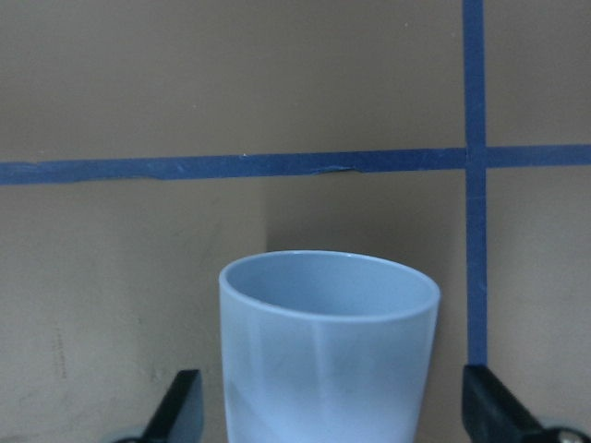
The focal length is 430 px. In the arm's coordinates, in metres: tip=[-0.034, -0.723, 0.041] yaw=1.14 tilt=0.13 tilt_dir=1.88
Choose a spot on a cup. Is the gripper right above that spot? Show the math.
Cup: at (327, 360)
Spot straight below the gripper: (329, 377)
Offset right in the picture ≈ -0.002 m
Offset up in the picture ≈ 0.012 m
Picture right, in the arm's axes = (cos(yaw), sin(yaw)) = (cos(1.14), sin(1.14)) = (0.418, 0.909)
Picture up, in the arm's axes = (-sin(yaw), cos(yaw)) = (-0.909, 0.418)
Move = offset right × picture right + offset up × picture up = -0.002 × (0.418, 0.909) + 0.012 × (-0.909, 0.418) = (-0.012, 0.003) m
New position = tip + move = (-0.034, -0.723) + (-0.012, 0.003) = (-0.046, -0.720) m
Length of the move = √((-0.012)² + 0.003²) = 0.012 m
Lined up (within 0.02 m)? 0.012 < 0.02, so yes
